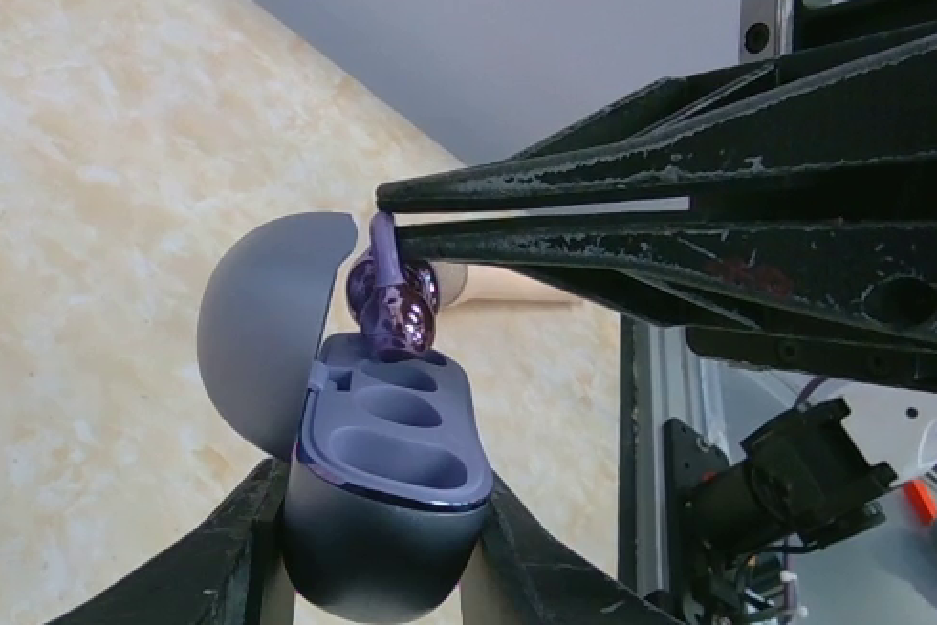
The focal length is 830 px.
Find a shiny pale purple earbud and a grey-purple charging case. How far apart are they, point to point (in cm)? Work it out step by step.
Shiny pale purple earbud: pixel (398, 312), depth ≈ 13.5 cm
Grey-purple charging case: pixel (358, 417), depth ≈ 11.6 cm
Gap in the image plane ≈ 1.7 cm
Depth gap = 13.5 - 11.6 = 1.9 cm
Distance = sqrt(gap in the image plane^2 + depth gap^2) = sqrt(1.7^2 + 1.9^2) = 2.5 cm
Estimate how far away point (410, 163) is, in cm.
68.7
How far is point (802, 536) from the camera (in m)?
0.55
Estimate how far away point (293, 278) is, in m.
0.13
